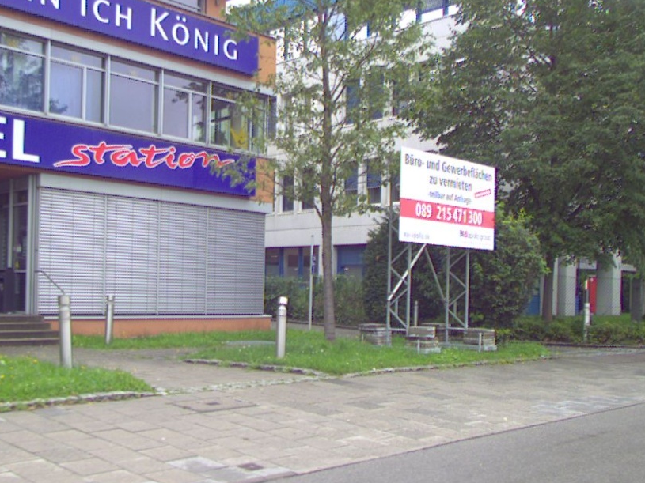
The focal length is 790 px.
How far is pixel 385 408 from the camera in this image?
844 cm

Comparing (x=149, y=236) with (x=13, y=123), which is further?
(x=149, y=236)

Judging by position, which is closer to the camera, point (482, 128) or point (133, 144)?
point (133, 144)

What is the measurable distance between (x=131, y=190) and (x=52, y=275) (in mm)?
2853

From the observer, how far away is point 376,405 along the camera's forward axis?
27.9 ft

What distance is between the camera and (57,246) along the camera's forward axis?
16624mm

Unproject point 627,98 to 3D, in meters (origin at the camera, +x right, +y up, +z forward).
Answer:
(6.83, 3.11, 19.59)

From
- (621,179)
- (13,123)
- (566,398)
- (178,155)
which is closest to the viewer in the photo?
(566,398)

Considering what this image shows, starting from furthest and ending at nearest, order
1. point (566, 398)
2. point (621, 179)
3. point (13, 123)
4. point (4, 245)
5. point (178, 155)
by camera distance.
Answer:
point (621, 179)
point (178, 155)
point (4, 245)
point (13, 123)
point (566, 398)

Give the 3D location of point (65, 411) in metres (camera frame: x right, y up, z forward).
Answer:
(-2.38, -1.52, 6.96)

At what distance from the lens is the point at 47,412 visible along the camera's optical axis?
6833 mm

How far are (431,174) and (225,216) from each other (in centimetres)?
790

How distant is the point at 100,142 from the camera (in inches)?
682

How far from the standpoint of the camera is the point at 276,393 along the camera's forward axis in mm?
8944

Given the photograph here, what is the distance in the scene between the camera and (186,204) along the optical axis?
1942 cm

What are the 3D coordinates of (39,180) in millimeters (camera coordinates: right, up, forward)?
(-6115, 1290, 16359)

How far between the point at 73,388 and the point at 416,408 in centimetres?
367

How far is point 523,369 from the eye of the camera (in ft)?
42.9

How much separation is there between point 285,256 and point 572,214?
19470 mm

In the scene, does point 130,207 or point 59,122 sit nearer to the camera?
point 59,122

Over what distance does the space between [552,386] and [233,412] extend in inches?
209

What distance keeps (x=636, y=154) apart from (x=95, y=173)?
14.8 m

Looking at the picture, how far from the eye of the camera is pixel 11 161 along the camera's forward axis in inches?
616
